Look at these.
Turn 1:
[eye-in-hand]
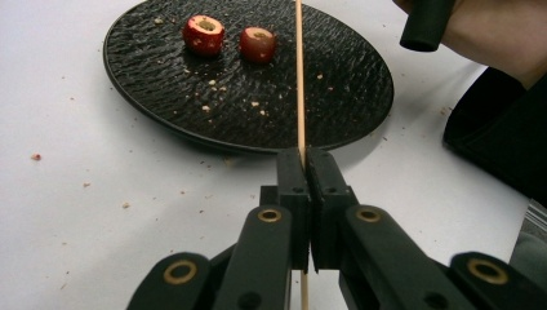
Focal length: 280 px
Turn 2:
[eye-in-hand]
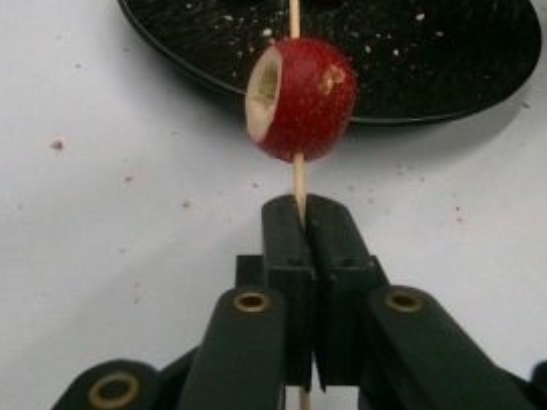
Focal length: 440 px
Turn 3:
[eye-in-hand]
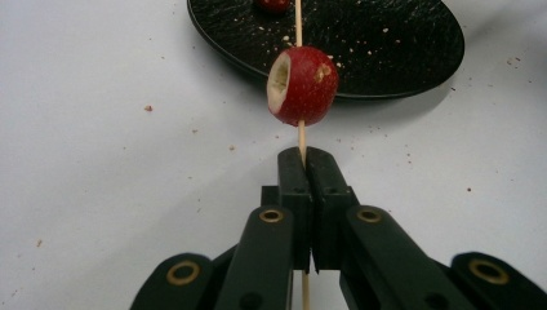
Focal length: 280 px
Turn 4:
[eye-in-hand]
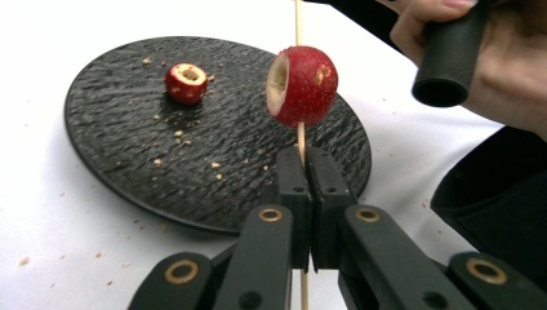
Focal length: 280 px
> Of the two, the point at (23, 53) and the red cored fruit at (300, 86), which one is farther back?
the point at (23, 53)
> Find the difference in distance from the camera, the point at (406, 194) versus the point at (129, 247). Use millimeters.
~89 mm
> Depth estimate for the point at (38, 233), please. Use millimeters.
~128 mm
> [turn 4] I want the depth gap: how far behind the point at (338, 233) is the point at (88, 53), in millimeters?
~158 mm
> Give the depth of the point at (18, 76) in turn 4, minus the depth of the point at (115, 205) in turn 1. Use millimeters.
58 mm
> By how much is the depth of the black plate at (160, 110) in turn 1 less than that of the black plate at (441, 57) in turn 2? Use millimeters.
57 mm
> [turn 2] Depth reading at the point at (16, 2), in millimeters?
~212 mm
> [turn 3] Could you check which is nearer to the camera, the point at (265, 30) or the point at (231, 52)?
the point at (231, 52)
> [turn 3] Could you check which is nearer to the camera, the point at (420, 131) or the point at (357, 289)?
the point at (357, 289)
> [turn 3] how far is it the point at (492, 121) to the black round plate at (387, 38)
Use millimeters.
~95 mm
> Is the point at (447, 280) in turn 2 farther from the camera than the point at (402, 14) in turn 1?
nope
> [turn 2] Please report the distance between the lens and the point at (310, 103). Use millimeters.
~87 mm
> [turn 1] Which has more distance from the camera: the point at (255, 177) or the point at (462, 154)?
the point at (462, 154)
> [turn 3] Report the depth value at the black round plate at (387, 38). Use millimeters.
~216 mm
